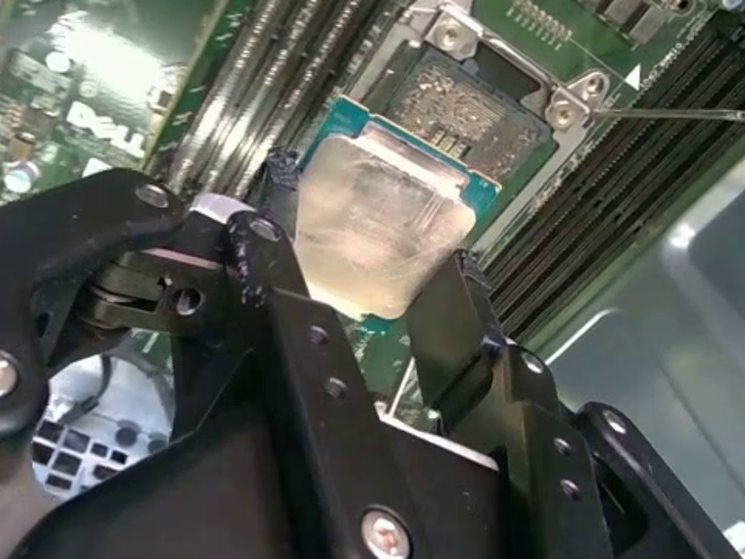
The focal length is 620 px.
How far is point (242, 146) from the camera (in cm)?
20.6
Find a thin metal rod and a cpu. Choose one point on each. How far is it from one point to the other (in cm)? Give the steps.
Thin metal rod: at (702, 113), depth ~ 19.9 cm
Cpu: at (380, 212), depth ~ 14.3 cm
Offset across the image ~ 11.7 cm
Depth offset = 19.9 - 14.3 = 5.6 cm
Distance = sqrt(offset across the image**2 + depth offset**2) = sqrt(11.7**2 + 5.6**2) = 13.0 cm
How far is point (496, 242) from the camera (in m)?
0.23
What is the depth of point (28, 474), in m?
0.06
